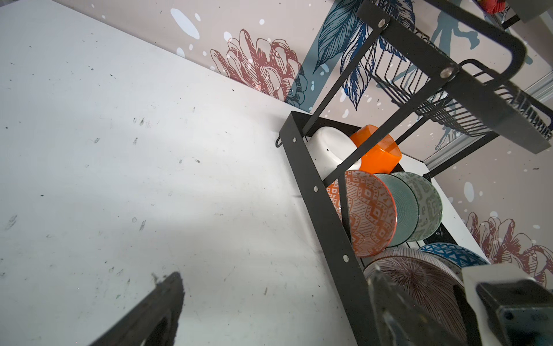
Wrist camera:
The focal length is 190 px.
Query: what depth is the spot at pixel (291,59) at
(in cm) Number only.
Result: 49.5
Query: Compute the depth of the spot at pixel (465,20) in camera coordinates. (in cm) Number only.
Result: 16.1
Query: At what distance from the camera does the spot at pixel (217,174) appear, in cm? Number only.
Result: 29.9
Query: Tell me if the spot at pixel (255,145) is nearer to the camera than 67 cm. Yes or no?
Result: yes
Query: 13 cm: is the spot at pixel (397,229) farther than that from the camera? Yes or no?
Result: yes
